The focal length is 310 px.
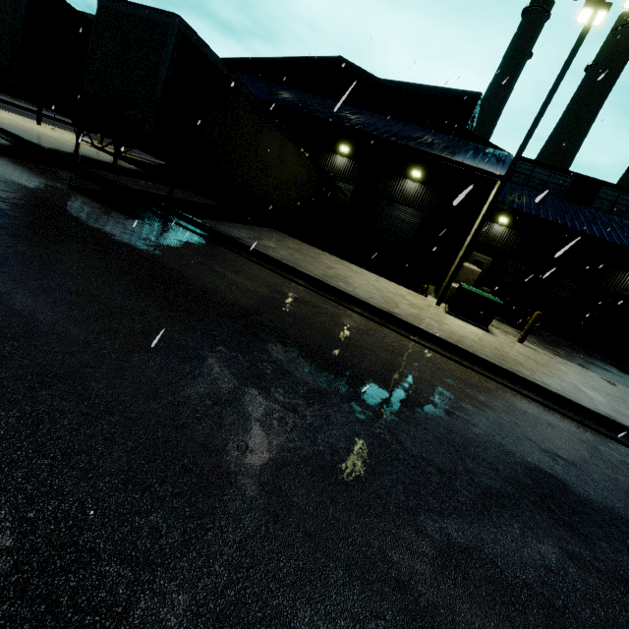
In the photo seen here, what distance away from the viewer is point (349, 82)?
20.0 metres

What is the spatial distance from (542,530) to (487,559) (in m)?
1.02

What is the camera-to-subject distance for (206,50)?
25.7 feet

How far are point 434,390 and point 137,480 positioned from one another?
4497mm

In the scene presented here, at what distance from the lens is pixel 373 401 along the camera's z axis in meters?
4.21

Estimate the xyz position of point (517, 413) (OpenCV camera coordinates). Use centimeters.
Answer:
(367, 179, 569)

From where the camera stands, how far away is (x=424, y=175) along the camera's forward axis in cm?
1939

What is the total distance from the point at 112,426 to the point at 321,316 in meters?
4.56

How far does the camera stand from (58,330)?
10.5 ft

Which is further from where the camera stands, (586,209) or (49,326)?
(586,209)

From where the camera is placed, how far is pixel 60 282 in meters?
4.04

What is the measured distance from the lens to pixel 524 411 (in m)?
5.91

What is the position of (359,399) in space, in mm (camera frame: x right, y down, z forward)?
(586, 1114, 4121)

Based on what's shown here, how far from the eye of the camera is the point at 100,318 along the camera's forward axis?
12.0ft

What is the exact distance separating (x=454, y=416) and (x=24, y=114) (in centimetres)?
3530

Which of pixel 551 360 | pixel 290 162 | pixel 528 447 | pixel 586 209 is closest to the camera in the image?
pixel 528 447

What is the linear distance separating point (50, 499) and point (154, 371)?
1.43 metres

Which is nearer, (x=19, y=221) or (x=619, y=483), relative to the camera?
(x=619, y=483)

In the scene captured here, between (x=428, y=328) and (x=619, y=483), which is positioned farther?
(x=428, y=328)

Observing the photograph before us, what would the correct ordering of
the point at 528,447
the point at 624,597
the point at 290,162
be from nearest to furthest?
the point at 624,597 → the point at 528,447 → the point at 290,162

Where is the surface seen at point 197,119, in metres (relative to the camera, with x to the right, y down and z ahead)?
(-3.17, -5.26, 8.48)

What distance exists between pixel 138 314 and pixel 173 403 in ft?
5.60

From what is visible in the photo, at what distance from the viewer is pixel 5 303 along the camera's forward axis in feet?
10.8
